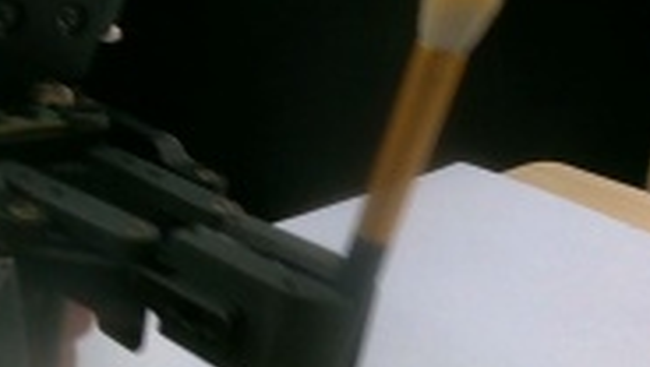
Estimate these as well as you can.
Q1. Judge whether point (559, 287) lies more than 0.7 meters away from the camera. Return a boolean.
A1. false

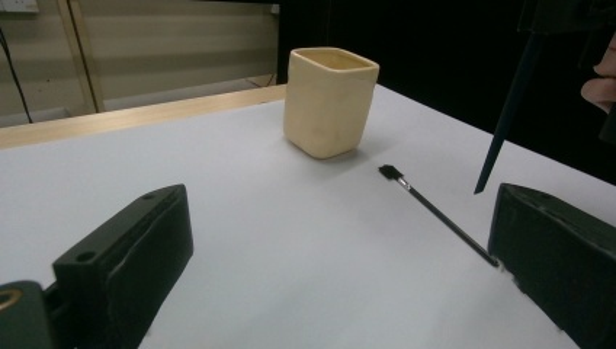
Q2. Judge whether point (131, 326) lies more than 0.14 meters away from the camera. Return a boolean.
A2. false

